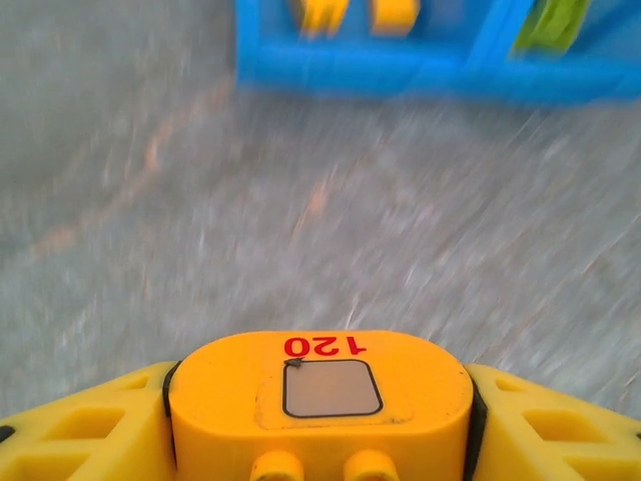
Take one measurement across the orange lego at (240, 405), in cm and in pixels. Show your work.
Actual span ~ 9.8 cm
Edges: (45, 405), (594, 405)
Span in pixels = 594 - 45 = 549 px
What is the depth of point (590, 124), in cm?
33.2
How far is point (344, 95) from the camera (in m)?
0.29
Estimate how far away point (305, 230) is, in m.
0.27
